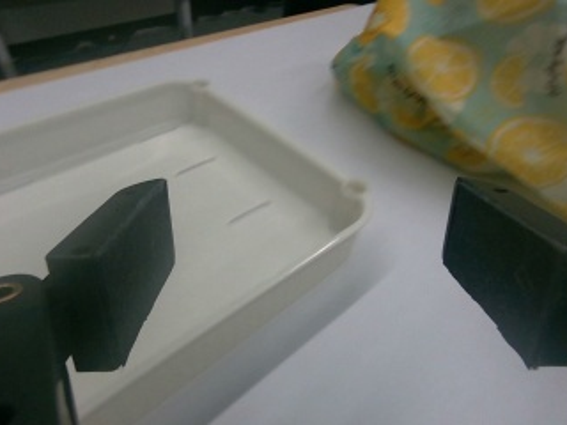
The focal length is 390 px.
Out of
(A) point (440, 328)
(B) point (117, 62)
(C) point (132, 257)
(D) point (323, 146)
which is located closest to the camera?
(C) point (132, 257)

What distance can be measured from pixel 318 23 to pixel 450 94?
36.3 cm

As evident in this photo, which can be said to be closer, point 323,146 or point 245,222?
point 245,222

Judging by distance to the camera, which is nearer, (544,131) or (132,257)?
(132,257)

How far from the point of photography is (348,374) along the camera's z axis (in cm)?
18.9

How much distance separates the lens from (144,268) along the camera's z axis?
0.283 feet

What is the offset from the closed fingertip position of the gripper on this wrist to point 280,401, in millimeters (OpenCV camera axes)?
(-6, 92, 70)

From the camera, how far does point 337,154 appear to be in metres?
0.320

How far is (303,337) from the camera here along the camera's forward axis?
201mm

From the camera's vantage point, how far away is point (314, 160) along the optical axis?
24.8 cm

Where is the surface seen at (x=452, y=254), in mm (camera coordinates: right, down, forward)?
(47, 12, 106)

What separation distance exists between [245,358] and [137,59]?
40.8cm

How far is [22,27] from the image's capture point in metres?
1.422

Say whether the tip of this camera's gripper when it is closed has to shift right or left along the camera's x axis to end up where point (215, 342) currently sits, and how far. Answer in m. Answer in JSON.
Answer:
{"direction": "left", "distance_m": 0.036}

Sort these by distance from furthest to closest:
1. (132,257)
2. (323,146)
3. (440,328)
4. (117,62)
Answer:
(117,62), (323,146), (440,328), (132,257)

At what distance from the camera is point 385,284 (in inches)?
9.01

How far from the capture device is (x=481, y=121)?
0.819ft

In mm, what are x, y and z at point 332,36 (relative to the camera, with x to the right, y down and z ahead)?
(66, -239, 519)

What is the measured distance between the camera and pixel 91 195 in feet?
0.856

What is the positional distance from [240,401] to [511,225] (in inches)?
5.63

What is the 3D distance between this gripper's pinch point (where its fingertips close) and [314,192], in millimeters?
150

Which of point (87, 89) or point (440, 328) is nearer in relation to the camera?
point (440, 328)

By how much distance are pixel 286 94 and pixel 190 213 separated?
0.190 m

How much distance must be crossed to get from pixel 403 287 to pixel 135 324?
0.179 metres

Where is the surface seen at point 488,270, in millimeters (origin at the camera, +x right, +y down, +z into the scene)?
(50, 14, 92)

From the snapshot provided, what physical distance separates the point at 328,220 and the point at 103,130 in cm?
18.2

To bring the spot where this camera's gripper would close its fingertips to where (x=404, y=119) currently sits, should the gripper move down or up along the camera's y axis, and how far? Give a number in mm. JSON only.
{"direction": "up", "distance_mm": 71}
